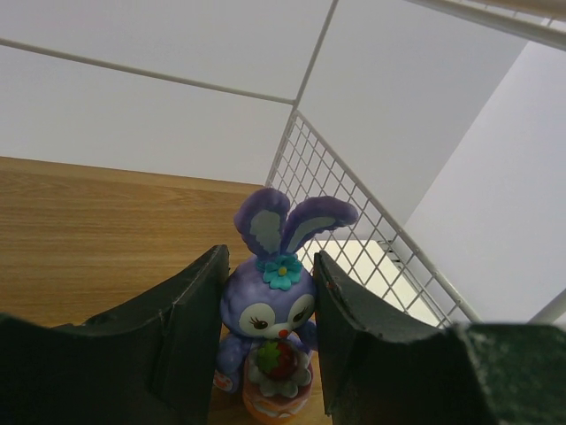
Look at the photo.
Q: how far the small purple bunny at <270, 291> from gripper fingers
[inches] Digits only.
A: 1.9
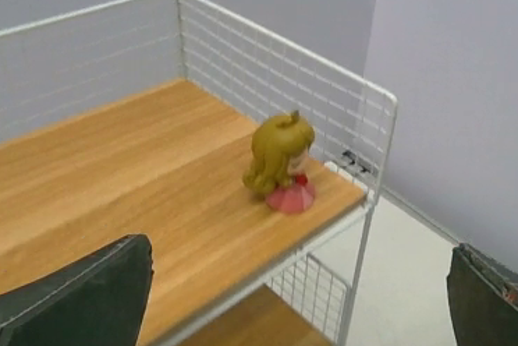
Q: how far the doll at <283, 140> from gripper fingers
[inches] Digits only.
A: 5.8
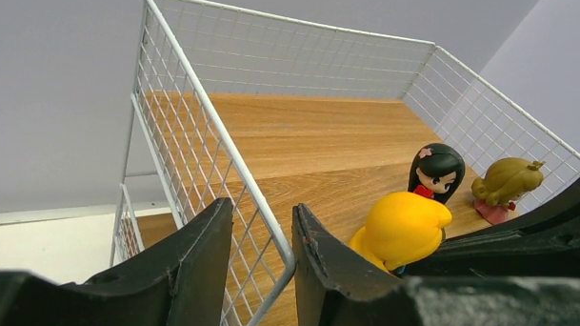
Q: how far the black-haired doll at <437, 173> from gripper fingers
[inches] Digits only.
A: 5.7
